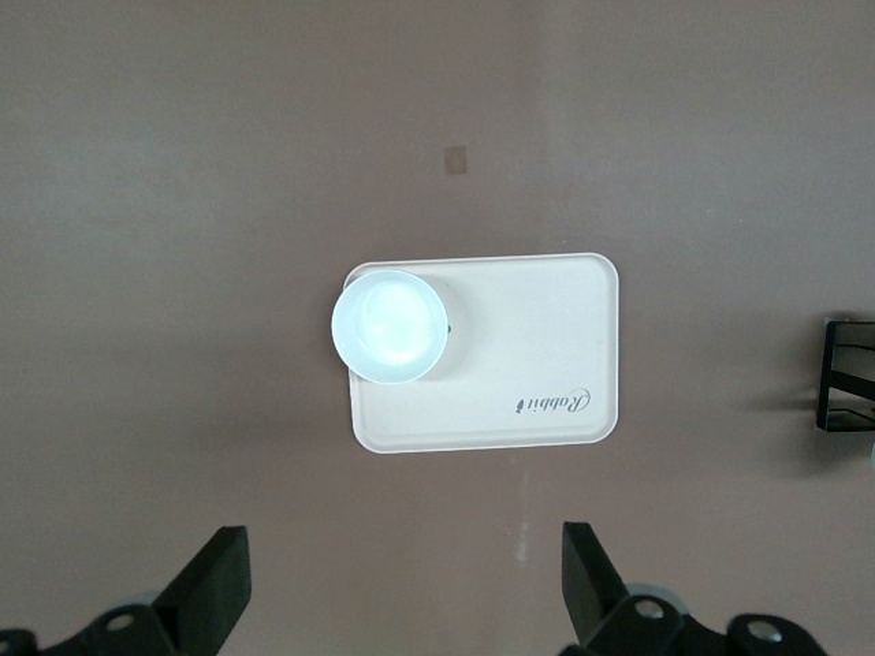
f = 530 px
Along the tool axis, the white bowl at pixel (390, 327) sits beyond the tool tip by 42.1 cm.
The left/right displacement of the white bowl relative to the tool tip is 4.7 cm to the left.
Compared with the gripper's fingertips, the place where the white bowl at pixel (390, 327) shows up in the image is higher.
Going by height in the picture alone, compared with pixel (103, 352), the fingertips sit lower.
